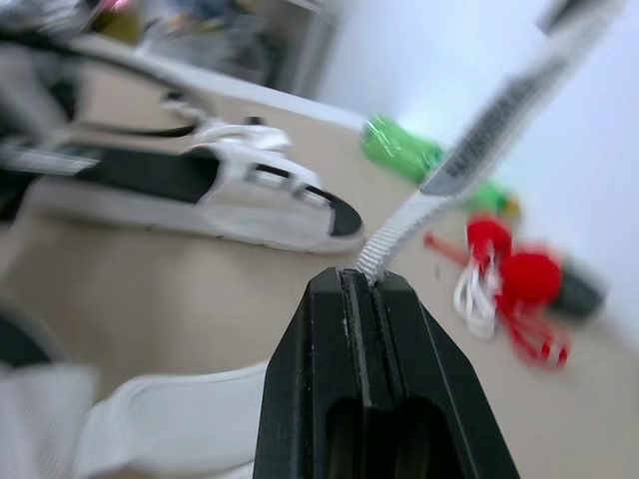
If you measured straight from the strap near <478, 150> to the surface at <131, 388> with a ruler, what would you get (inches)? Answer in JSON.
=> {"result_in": 6.7}
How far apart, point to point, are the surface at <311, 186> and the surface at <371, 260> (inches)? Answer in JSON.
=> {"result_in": 8.1}
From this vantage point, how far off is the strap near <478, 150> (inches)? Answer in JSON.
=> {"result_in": 2.9}
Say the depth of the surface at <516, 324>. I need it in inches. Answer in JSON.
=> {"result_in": 12.7}
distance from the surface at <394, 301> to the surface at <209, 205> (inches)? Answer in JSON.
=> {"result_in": 8.7}
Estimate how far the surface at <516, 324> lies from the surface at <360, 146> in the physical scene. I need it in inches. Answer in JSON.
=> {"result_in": 14.1}
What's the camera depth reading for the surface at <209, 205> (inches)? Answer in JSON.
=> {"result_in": 10.7}
